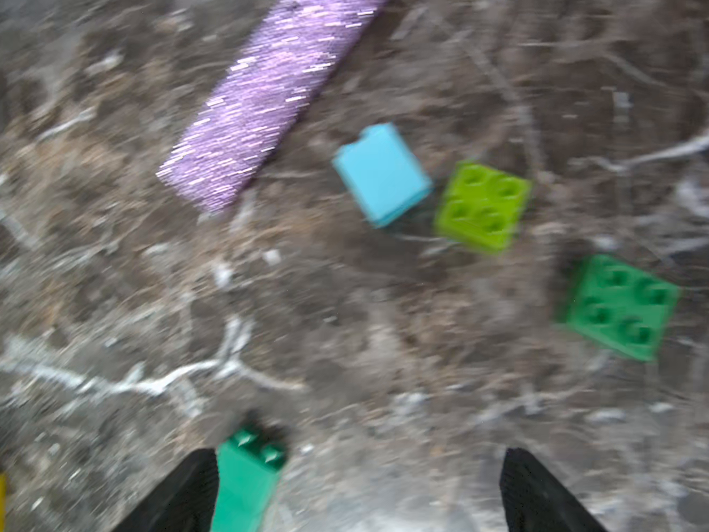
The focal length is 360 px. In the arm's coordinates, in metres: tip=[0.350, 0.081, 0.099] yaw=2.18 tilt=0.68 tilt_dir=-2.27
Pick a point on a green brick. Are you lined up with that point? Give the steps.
Green brick: pixel (249, 490)
Going straight down, the gripper lands at: (393, 404)
Error right in the picture: about -0.067 m
Error up in the picture: about -0.037 m
Picture right, in the arm's axes = (cos(yaw), sin(yaw)) = (cos(2.18), sin(2.18)) = (-0.572, 0.820)
Picture up, in the arm's axes = (-sin(yaw), cos(yaw)) = (-0.820, -0.572)
Move = error right * picture right + error up * picture up = -0.067 * (-0.572, 0.820) + (-0.037) * (-0.820, -0.572) = (0.069, -0.034) m
Goal = tip + move = (0.350, 0.081) + (0.069, -0.034) = (0.419, 0.047) m
Distance to move = sqrt(0.069^2 + (-0.034)^2) = 0.077 m
Lined up (within 0.02 m)? 0.077 >= 0.02, so no
